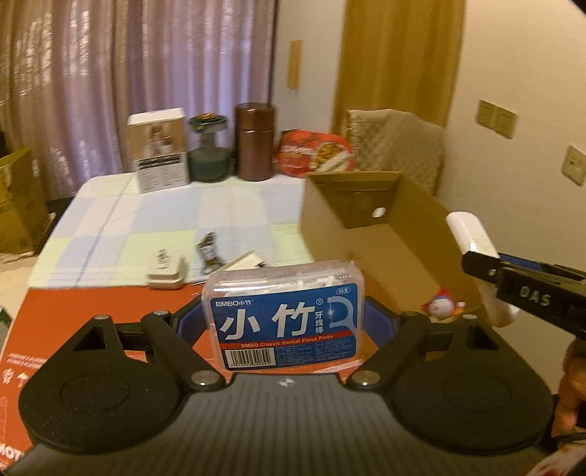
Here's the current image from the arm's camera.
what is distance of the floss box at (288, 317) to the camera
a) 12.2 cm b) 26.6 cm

a

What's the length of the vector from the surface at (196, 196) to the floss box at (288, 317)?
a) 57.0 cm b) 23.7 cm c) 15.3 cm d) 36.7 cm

a

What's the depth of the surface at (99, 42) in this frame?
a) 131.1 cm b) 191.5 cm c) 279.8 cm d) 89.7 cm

d

